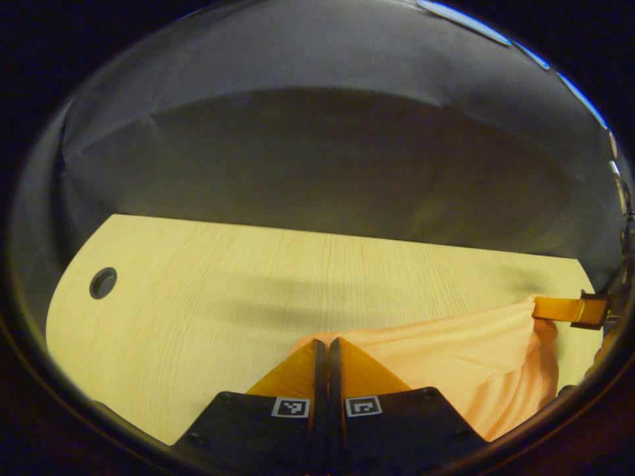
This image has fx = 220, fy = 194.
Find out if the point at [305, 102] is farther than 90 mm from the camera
yes

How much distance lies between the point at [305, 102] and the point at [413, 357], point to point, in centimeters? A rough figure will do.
~35 cm

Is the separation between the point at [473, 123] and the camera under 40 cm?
yes

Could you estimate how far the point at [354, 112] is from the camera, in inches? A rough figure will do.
~8 in

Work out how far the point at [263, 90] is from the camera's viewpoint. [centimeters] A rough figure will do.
~19 cm

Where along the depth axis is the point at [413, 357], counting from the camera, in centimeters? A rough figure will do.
~18 cm

